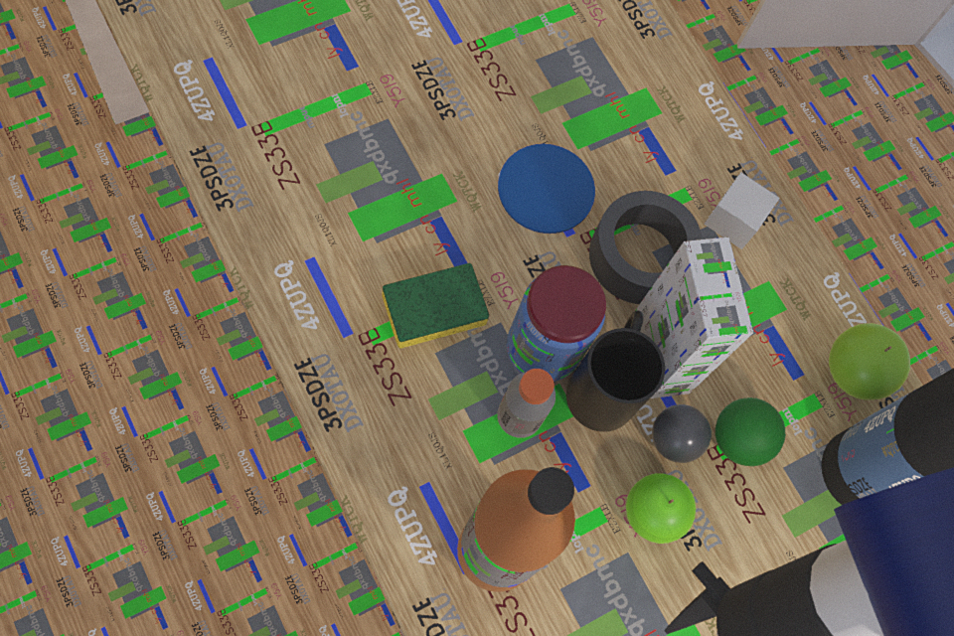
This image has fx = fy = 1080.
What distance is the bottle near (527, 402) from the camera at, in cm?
It's roughly 98 centimeters from the lens.

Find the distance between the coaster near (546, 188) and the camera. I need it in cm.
115 centimeters, roughly.

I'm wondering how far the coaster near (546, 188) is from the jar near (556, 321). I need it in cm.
I'd say 24 centimeters.

